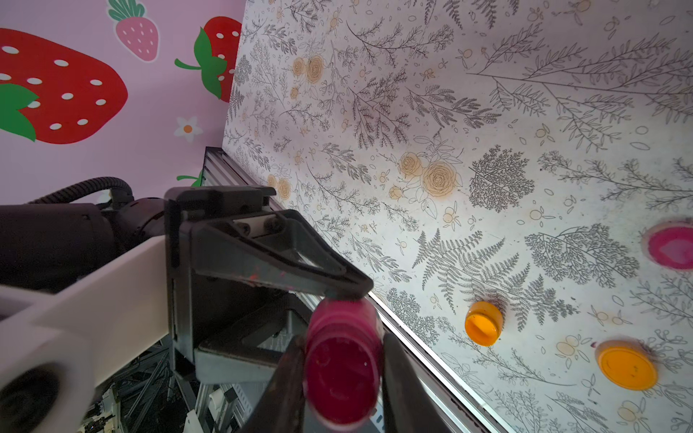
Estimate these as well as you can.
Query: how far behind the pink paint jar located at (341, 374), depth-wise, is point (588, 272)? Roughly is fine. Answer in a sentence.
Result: It's 13 cm deeper.
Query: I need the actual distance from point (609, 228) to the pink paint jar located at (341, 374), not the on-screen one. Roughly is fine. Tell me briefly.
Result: roughly 26 cm
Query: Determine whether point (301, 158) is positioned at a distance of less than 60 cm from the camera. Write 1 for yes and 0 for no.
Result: 1
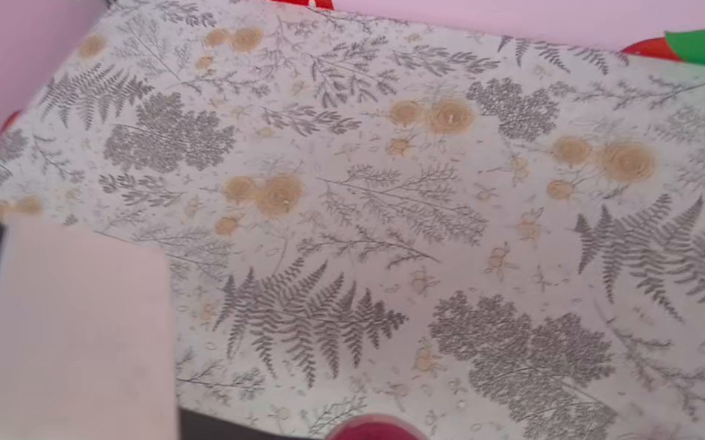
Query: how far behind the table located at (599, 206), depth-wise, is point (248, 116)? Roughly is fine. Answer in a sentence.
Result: It's 11 cm deeper.
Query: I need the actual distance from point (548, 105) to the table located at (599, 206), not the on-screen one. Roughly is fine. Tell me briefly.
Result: roughly 11 cm
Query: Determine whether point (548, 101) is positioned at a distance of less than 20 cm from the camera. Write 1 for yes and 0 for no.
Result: 0
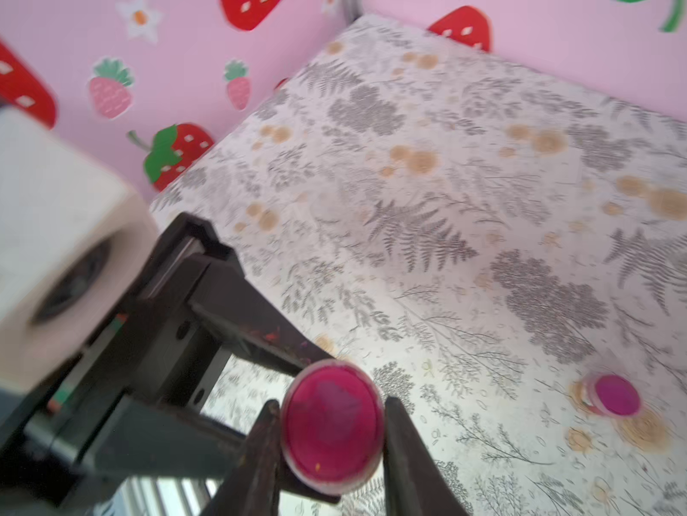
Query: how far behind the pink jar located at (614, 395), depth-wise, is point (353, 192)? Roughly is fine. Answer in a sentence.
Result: It's 20 cm deeper.
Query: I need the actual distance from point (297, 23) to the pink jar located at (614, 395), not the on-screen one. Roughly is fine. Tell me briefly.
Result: roughly 78 cm
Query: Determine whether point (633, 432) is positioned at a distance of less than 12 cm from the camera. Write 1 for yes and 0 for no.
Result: 0
